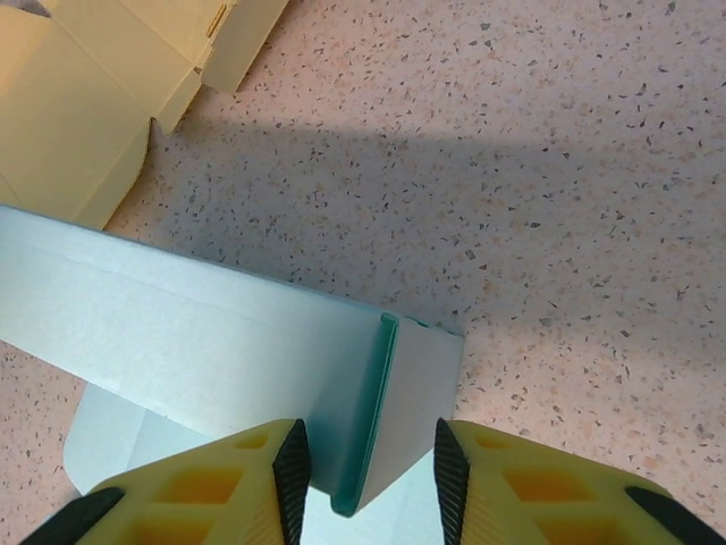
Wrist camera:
Between the surface at x=496, y=446 and the surface at x=142, y=192, the one that lies farther from the camera is the surface at x=142, y=192.
The z-distance from the camera to the surface at x=374, y=101 is 0.21 m.
The estimated depth of the surface at x=226, y=83 from the camera is 0.22 m.
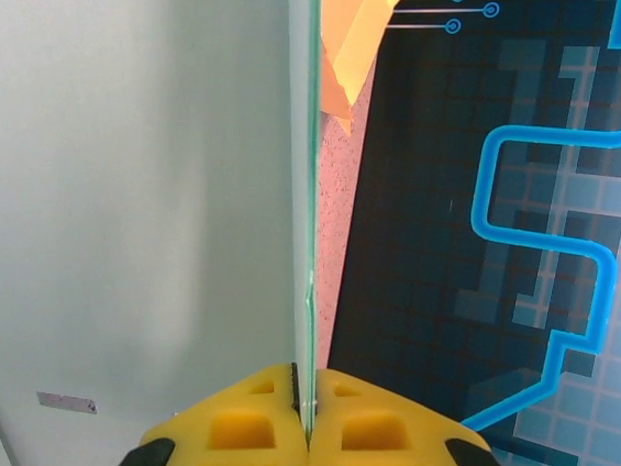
Between the surface at x=427, y=218 and the surface at x=221, y=411, the one that lies farther from the camera is the surface at x=427, y=218.
The z-distance from the camera to the surface at x=68, y=211 is 0.11 m.
The estimated depth of the surface at x=350, y=287 from the camera is 0.56 m.
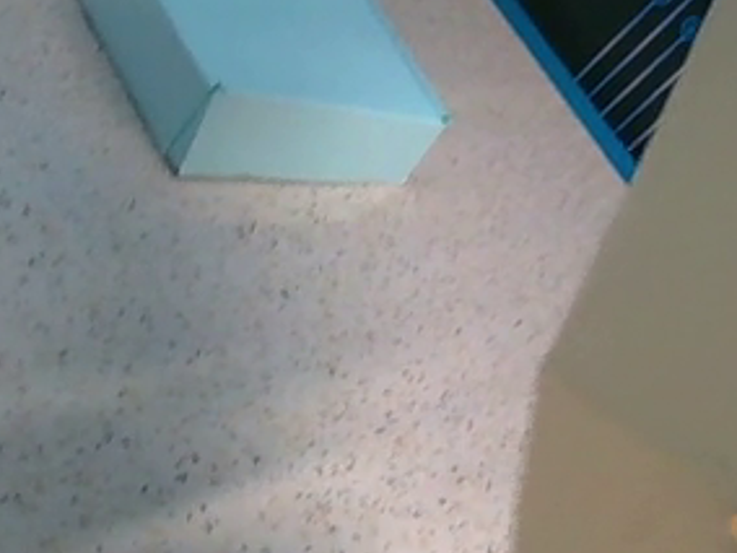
Between the surface at x=260, y=323 and the surface at x=330, y=45, the one that lies farther from the camera is the surface at x=330, y=45.
The z-distance from the camera to the surface at x=362, y=362 is 0.42 m.
The estimated depth of the surface at x=489, y=411 from the camera is 0.46 m.
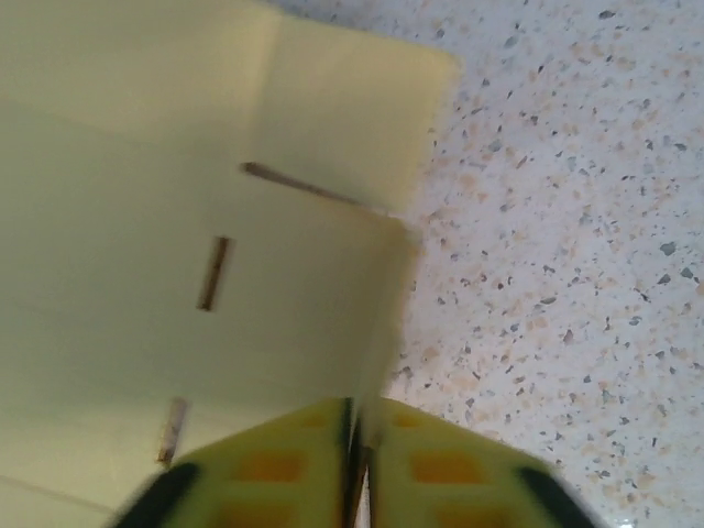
Between the surface at x=648, y=463 and the surface at x=337, y=471, the one that lies farther from the camera is the surface at x=648, y=463.
The z-distance from the camera to the surface at x=389, y=223 is 0.12 m.
The estimated depth of the surface at x=682, y=65 from the camera is 0.12 m.
